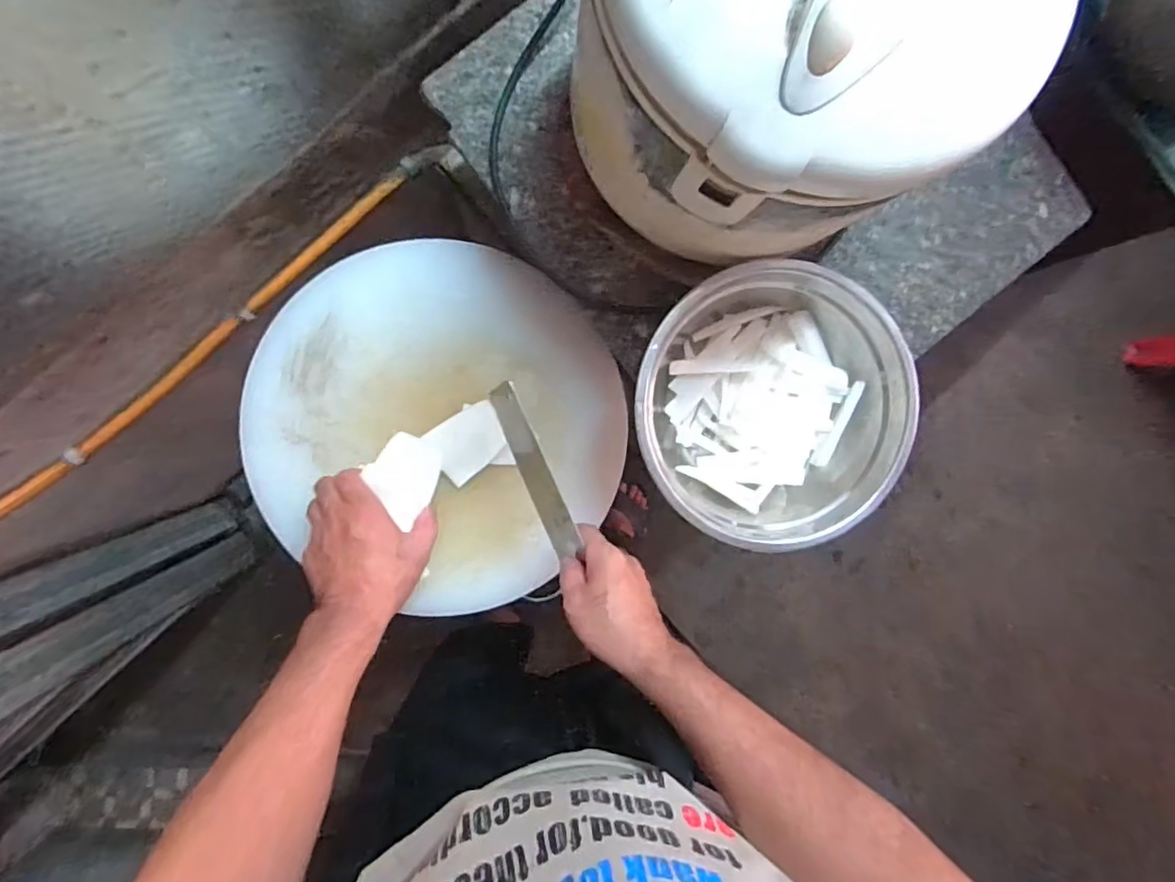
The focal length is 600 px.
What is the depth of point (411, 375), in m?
0.565
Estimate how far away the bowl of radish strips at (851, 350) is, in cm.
51.1
